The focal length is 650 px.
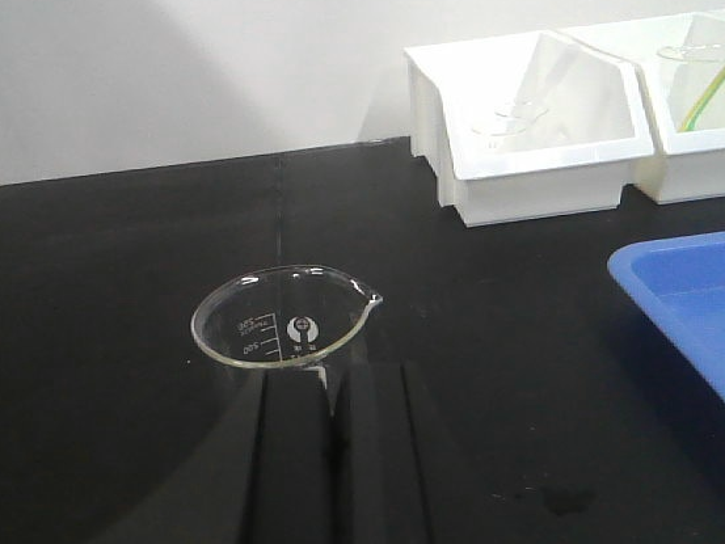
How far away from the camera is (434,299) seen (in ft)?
1.518

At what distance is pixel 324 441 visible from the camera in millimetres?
92

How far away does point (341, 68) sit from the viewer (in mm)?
732

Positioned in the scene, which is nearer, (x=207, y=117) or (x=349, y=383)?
(x=349, y=383)

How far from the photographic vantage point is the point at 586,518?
0.300 m

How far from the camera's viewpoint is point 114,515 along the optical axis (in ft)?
1.050

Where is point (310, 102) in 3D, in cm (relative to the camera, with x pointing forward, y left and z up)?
(74.8, 6.1, 19.8)

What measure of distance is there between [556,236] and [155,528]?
0.492 m

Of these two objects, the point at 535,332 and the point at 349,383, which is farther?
the point at 535,332

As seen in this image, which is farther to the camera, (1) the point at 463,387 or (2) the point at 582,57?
(2) the point at 582,57

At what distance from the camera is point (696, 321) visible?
413mm

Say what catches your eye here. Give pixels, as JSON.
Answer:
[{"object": "clear beaker", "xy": [283, 325]}]

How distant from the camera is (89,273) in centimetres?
54.0

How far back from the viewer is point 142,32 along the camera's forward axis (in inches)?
27.18

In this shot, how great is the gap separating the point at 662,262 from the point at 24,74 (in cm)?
66.4

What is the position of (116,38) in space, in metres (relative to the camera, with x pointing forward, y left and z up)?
(0.690, 0.269, 0.255)

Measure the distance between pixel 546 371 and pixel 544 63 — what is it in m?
0.398

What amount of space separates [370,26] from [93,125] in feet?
1.106
